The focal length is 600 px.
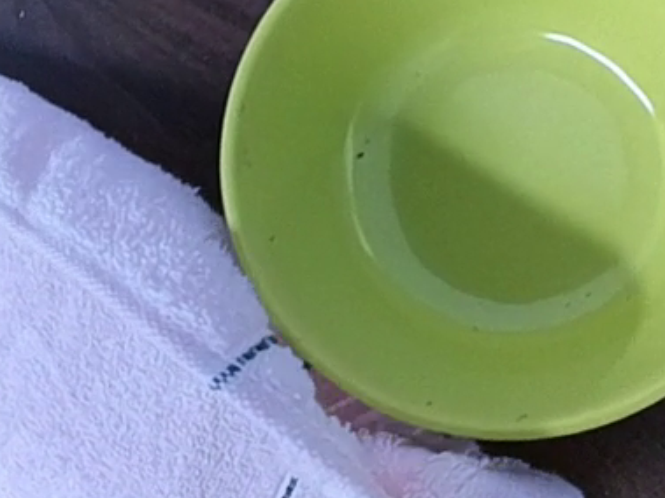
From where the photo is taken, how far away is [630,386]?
9.1 cm

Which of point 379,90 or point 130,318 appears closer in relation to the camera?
point 379,90

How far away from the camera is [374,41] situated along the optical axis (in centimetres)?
13.5

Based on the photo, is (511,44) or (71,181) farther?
(71,181)

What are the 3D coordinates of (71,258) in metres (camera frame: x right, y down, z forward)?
(-0.087, 0.003, 0.185)

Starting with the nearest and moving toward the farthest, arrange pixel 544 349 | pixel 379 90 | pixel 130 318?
pixel 544 349
pixel 379 90
pixel 130 318

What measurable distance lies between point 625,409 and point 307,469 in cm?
8.8

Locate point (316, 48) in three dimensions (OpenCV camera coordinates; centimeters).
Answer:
(-0.4, -4.5, 12.8)

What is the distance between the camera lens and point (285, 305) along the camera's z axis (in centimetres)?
11.2

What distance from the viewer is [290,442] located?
15.2 centimetres

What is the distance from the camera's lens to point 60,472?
18.3cm

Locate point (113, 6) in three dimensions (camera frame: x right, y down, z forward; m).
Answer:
(-0.087, -0.091, 0.206)

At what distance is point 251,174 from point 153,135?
8.4 cm

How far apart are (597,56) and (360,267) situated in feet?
0.251

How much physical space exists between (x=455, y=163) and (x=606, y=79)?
0.043 meters

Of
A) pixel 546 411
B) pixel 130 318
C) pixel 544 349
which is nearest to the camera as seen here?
pixel 546 411

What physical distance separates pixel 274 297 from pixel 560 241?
0.069 meters

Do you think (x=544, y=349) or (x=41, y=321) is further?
(x=41, y=321)

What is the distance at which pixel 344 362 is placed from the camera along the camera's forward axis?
0.108m

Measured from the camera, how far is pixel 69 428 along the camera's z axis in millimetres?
183

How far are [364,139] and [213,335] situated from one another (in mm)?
68

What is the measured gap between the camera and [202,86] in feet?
0.609

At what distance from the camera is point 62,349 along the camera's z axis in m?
0.187
